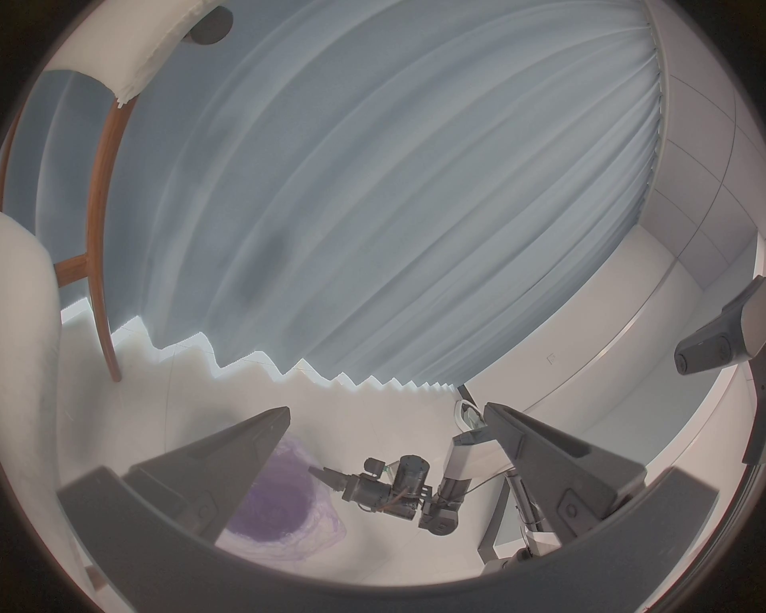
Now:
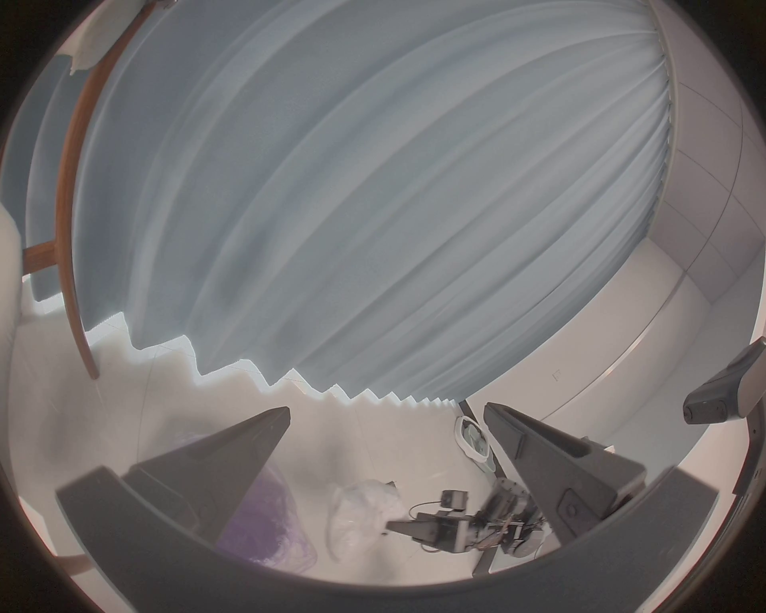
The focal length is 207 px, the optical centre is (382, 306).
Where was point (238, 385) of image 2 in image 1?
[253, 376]
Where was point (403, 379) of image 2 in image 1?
[404, 365]
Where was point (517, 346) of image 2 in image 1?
[511, 331]
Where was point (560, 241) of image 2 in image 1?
[547, 233]
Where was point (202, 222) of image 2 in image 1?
[223, 230]
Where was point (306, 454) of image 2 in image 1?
[319, 437]
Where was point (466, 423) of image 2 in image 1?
[465, 406]
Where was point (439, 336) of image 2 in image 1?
[436, 323]
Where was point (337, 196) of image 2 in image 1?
[346, 206]
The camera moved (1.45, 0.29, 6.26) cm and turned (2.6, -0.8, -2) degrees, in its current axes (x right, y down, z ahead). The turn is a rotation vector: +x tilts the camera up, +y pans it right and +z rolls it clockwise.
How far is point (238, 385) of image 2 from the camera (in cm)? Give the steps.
Match in image 1: (253, 376)
Lens distortion: too large to triangulate
Depth by eye ~ 55.5 cm
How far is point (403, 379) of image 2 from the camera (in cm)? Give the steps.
Match in image 1: (404, 365)
Lens distortion: small
Without the rotation = (404, 365) rotated by (-2.6, 0.8, 2) degrees = (405, 376)
Shift in y = 376 - 379 = -3 px, too small to triangulate
Depth by eye ~ 100.8 cm
